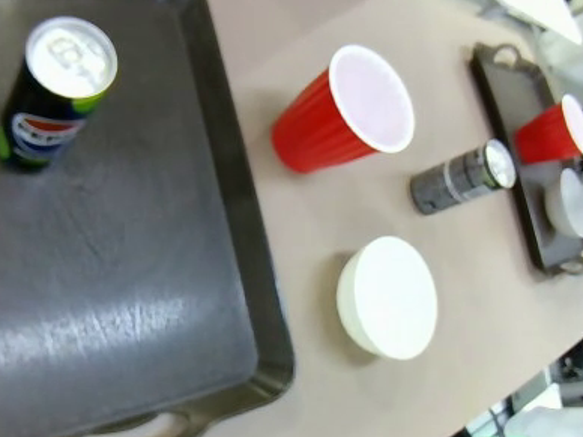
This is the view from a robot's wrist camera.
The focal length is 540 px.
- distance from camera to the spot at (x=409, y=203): 64 cm
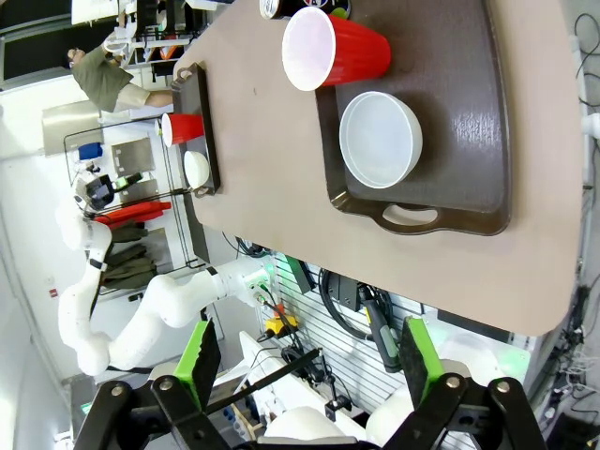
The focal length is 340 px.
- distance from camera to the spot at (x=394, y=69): 38 cm
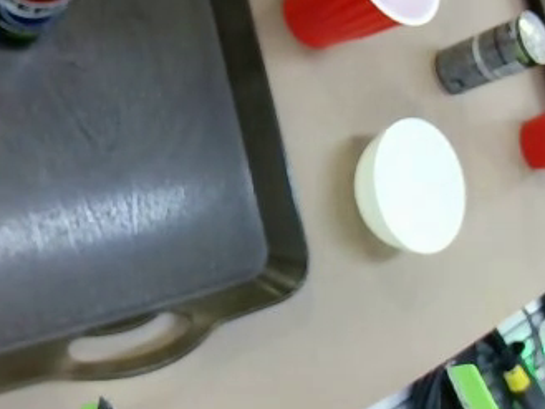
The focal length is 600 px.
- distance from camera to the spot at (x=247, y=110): 45 cm
